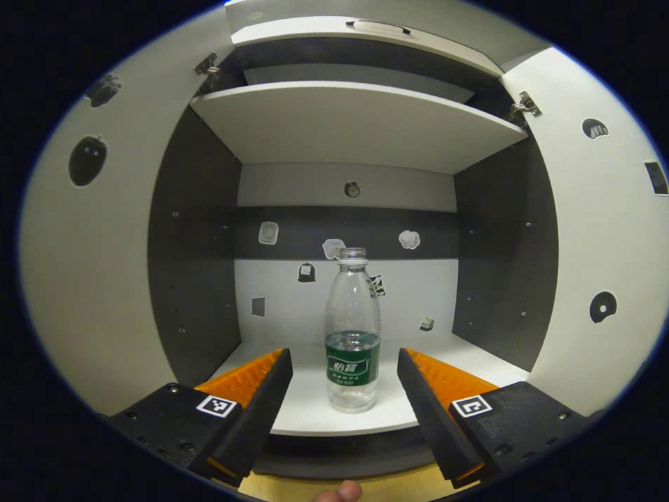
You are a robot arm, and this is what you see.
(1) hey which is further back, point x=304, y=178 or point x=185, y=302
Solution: Point x=304, y=178.
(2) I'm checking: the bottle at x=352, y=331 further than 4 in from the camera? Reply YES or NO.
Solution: YES.
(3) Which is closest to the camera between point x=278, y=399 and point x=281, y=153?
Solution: Point x=278, y=399.
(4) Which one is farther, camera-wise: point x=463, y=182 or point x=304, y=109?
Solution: Point x=463, y=182.
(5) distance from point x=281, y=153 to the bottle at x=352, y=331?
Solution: 15.0 in.
